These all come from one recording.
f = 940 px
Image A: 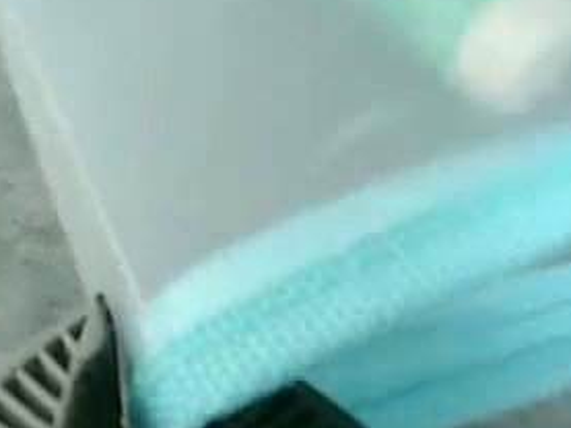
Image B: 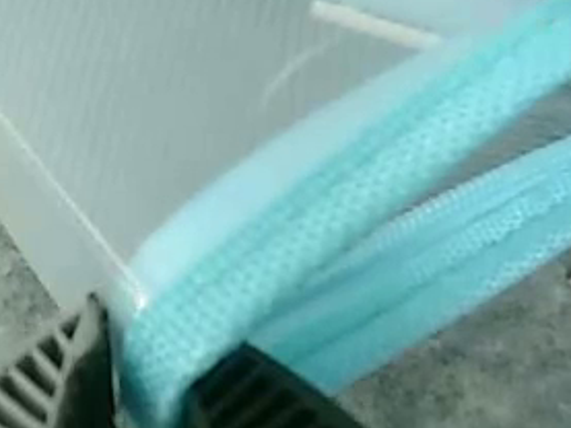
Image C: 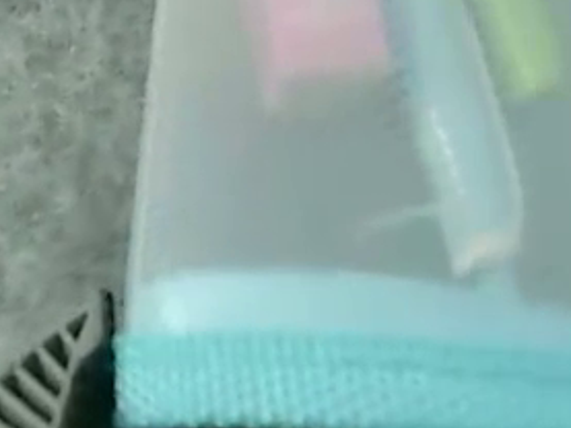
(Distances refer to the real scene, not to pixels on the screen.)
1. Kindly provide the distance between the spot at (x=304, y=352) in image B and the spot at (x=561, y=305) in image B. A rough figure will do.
56 mm
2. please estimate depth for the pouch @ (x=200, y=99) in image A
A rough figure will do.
155 mm
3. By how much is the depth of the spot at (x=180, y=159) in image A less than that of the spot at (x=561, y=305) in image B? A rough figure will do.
24 mm
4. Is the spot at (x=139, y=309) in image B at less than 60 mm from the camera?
No
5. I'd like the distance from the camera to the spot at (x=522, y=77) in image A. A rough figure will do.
159 mm
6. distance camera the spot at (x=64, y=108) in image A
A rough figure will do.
156 mm
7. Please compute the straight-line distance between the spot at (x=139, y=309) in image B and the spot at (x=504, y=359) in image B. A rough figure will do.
78 mm
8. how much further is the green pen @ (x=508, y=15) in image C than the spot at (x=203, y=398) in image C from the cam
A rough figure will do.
71 mm
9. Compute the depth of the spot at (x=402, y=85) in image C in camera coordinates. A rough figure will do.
156 mm
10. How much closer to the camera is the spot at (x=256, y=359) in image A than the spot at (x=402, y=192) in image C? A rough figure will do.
51 mm
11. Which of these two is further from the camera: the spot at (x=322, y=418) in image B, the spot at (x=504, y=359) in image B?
The spot at (x=504, y=359) in image B
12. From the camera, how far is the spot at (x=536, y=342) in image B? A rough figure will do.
171 mm
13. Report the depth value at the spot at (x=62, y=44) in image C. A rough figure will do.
162 mm
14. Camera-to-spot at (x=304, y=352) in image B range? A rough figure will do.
144 mm
